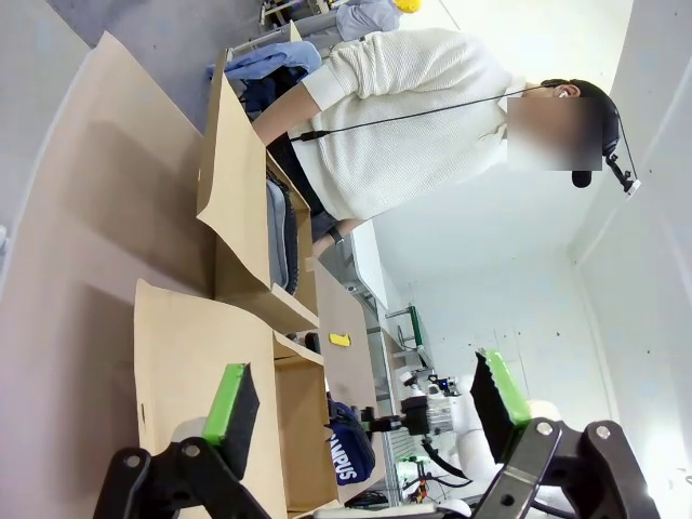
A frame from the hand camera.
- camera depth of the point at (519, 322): 3.85 m.
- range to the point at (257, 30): 3.12 m.
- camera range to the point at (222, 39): 2.40 m.
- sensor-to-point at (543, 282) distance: 3.98 m.
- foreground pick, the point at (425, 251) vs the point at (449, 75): The point at (449, 75).
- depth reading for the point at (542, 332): 3.73 m.
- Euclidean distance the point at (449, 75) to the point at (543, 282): 3.80 m.
